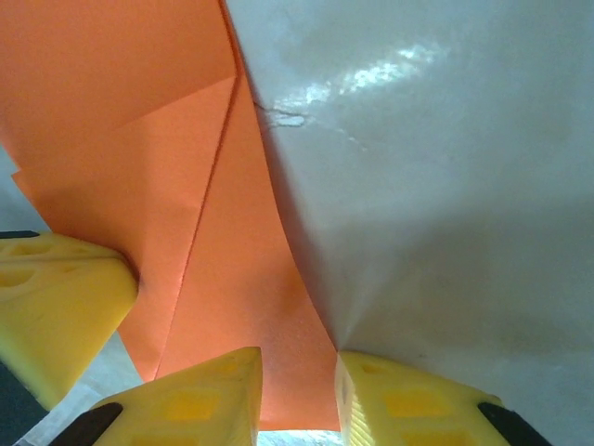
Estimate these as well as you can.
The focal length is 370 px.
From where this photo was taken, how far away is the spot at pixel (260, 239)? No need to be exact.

Depth: 3 in.

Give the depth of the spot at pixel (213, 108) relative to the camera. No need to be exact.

3 in from the camera.

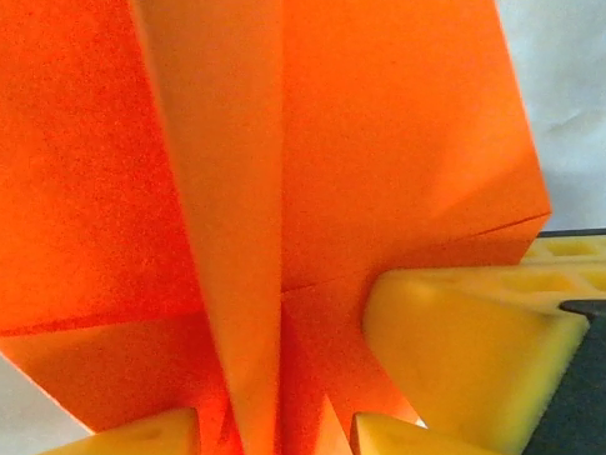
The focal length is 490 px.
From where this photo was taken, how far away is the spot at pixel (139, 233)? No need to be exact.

Depth: 3 in.

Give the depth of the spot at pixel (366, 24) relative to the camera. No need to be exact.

3 in from the camera.

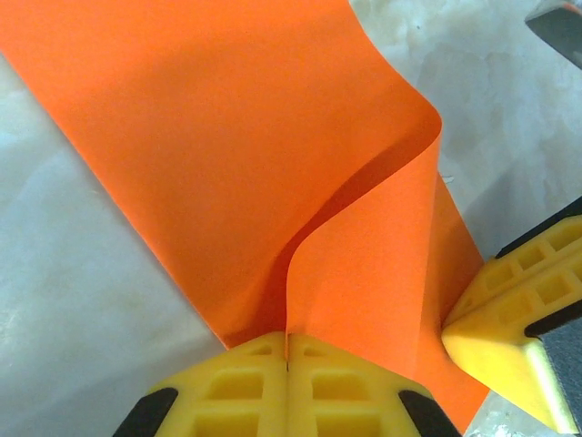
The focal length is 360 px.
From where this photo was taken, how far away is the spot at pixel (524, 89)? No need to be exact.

Depth: 6 in.

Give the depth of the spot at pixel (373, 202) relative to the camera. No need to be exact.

4 in from the camera.

